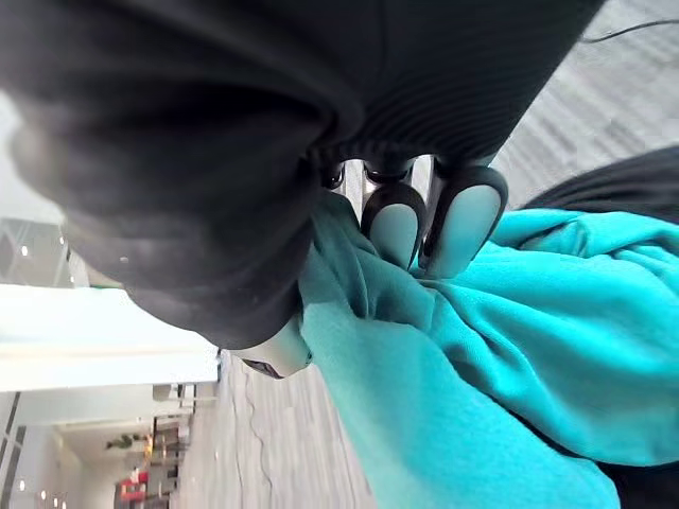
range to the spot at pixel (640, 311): 0.108m
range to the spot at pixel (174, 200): 0.049m
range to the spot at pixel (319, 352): 0.083m
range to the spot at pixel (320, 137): 0.066m
